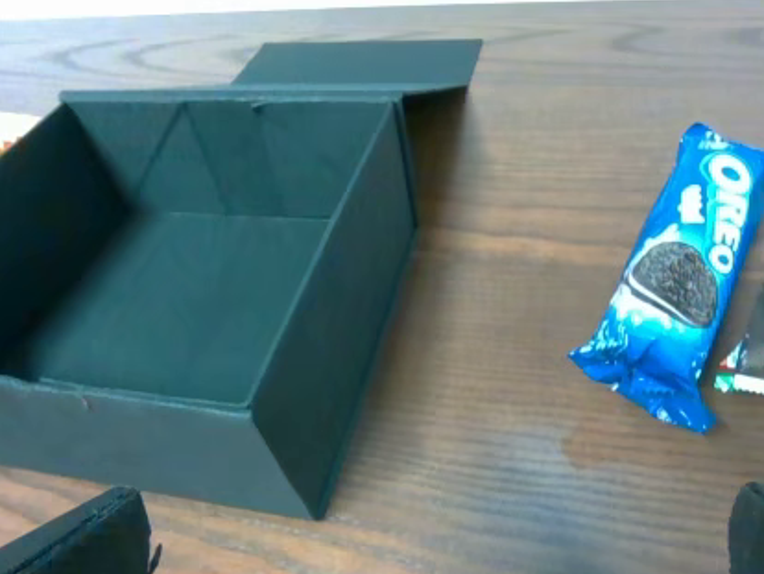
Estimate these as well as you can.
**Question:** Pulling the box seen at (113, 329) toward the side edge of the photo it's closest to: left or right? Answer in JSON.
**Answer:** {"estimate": "left"}

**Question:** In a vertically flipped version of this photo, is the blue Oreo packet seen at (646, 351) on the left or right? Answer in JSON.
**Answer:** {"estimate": "right"}

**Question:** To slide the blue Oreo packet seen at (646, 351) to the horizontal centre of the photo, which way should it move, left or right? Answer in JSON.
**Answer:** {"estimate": "left"}

